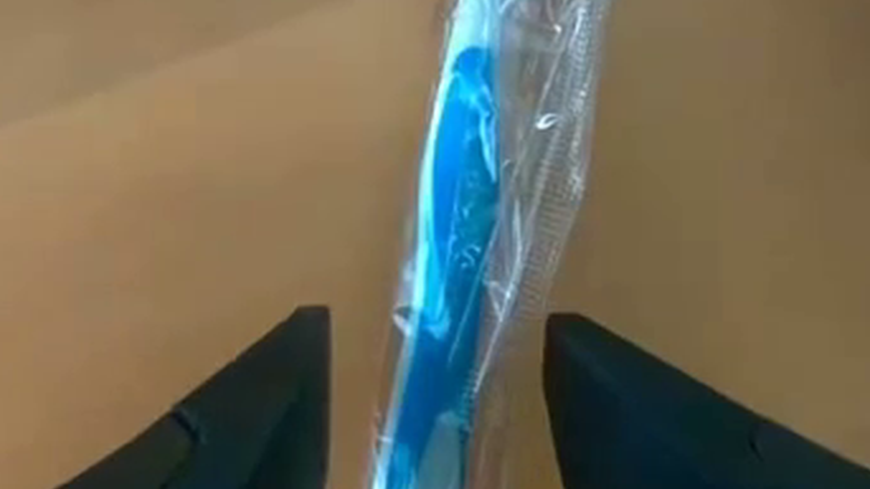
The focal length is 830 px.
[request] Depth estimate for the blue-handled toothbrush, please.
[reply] 11.7 cm
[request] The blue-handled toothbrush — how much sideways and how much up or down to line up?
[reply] right: 0.3 cm and up: 1.6 cm
